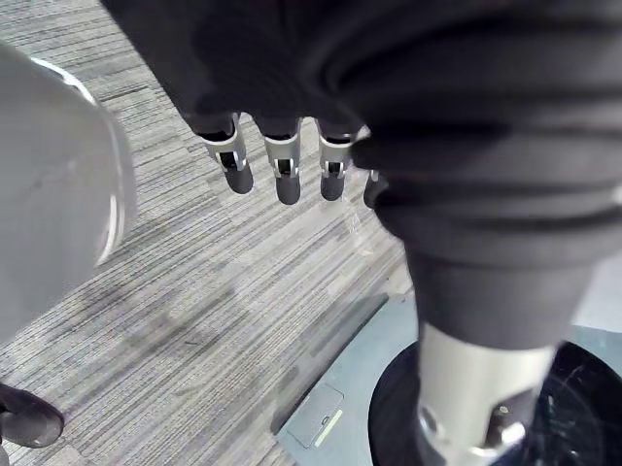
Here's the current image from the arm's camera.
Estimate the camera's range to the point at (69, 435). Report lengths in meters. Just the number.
0.51
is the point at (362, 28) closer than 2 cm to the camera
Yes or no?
No
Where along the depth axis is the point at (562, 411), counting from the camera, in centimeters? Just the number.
48
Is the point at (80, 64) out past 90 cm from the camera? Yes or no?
No
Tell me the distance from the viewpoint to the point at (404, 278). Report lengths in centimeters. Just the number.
104
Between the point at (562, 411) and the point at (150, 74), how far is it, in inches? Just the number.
37
